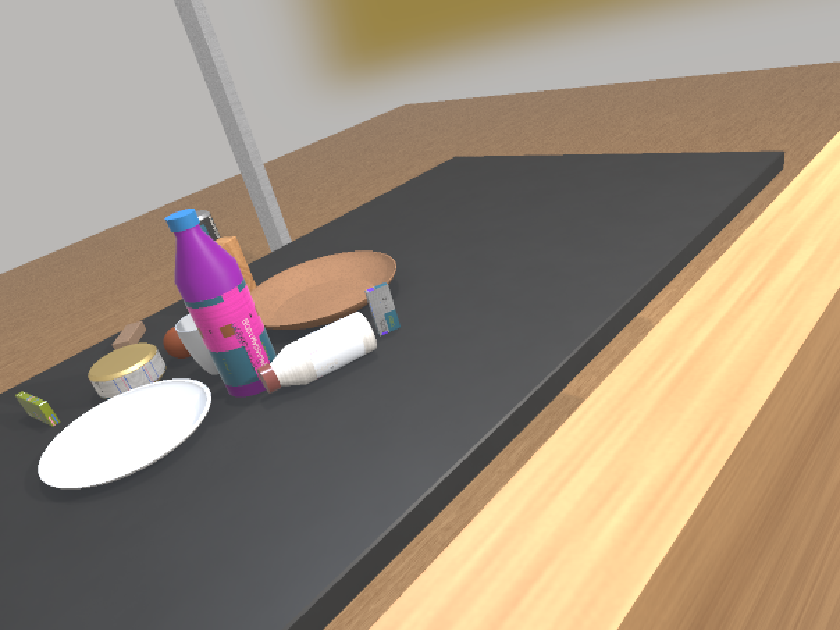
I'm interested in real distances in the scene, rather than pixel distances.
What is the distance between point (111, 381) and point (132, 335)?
16.8 centimetres
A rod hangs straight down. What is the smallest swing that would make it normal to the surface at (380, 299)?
90 degrees
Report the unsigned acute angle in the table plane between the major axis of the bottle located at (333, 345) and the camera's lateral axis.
31 degrees
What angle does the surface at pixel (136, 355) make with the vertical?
89 degrees
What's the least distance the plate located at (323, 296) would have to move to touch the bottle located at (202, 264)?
4.3 centimetres
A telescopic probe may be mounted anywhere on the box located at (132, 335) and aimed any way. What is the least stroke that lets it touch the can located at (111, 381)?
6.7 centimetres
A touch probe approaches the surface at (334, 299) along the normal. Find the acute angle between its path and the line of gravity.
0 degrees
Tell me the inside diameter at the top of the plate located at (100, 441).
17.4 centimetres
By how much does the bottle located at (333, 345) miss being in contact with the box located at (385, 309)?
2.1 centimetres
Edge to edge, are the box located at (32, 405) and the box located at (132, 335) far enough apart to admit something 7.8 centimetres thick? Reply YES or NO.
YES
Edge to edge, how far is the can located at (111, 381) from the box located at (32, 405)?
5.1 centimetres
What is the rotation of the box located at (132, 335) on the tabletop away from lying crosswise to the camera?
86 degrees
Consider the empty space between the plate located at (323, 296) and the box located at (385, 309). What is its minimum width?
4.2 centimetres
